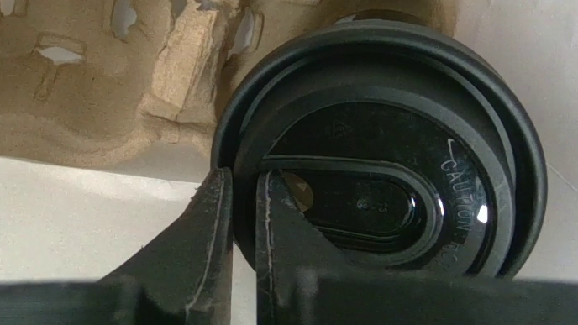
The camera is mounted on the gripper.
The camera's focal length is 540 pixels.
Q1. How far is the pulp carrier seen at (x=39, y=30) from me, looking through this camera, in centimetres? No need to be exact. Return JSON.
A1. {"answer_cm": 23}

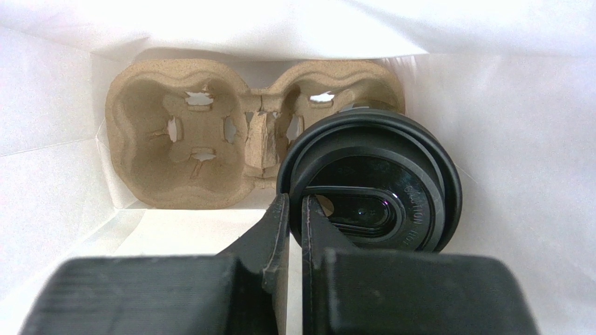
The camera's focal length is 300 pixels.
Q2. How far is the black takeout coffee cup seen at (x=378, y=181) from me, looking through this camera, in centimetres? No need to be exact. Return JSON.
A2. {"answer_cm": 14}

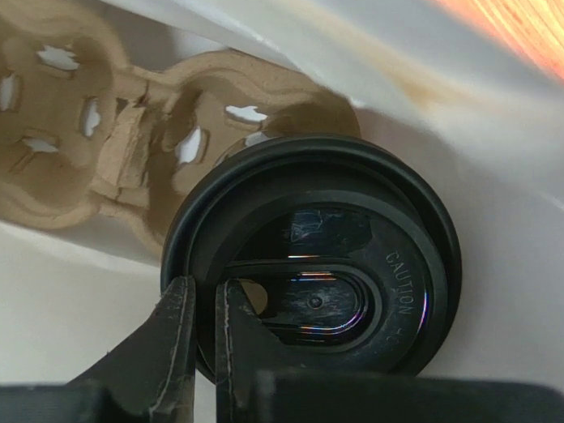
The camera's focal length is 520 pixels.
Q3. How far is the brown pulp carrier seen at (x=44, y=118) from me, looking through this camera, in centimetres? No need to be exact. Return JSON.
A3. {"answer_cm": 26}

